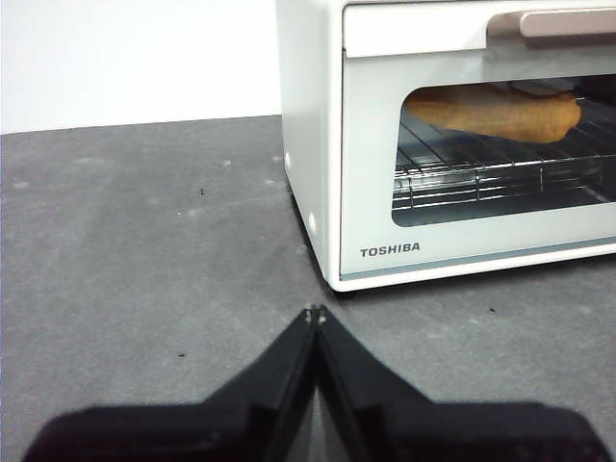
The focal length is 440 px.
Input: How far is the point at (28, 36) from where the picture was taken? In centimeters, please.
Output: 60.8 centimeters.
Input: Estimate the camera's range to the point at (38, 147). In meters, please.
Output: 0.613 meters.
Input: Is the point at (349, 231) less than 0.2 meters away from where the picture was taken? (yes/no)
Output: No.
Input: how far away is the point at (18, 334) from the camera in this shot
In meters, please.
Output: 0.303 meters.
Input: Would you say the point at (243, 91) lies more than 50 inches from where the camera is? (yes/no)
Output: No.
